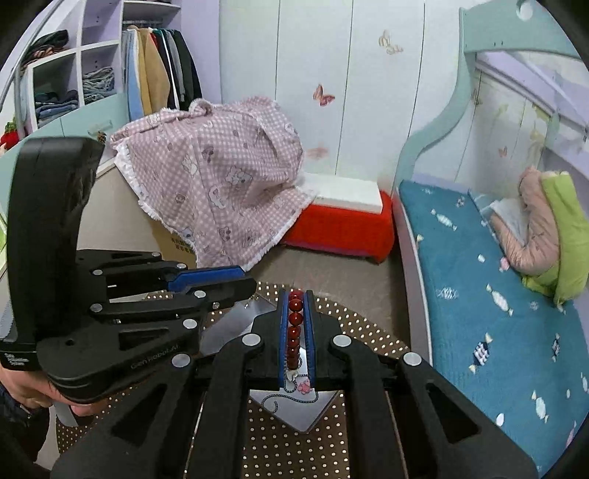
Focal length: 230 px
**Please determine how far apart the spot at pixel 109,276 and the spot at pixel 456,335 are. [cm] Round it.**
80

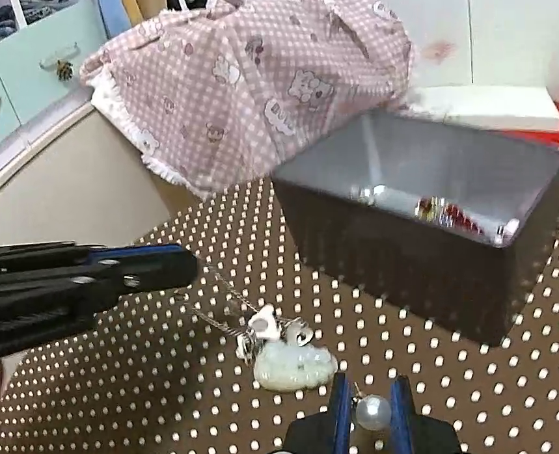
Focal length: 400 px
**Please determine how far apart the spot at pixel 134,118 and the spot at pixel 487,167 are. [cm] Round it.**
94

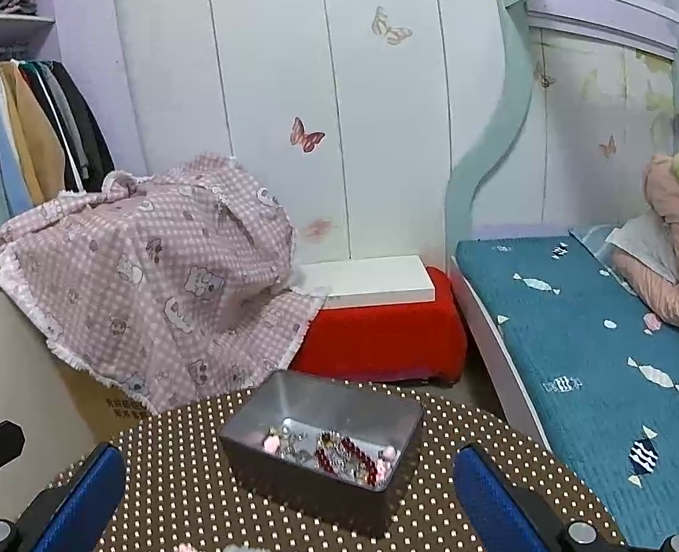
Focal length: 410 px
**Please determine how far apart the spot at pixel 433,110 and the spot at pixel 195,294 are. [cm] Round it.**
104

